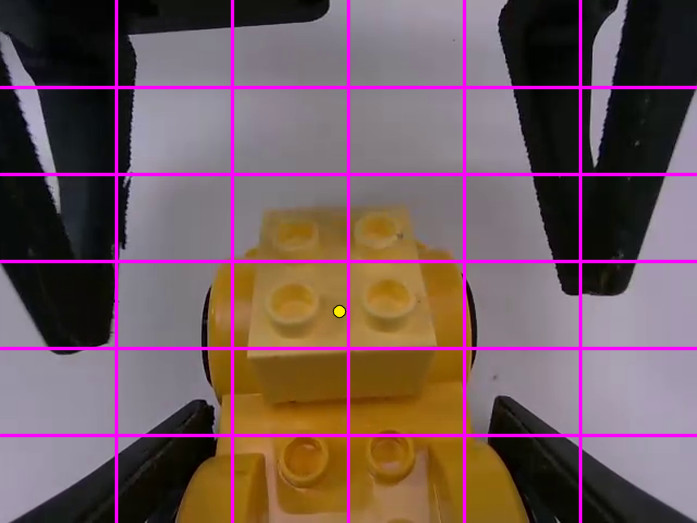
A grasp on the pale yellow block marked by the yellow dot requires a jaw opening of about 3 cm.
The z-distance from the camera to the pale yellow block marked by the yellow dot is 8 cm.
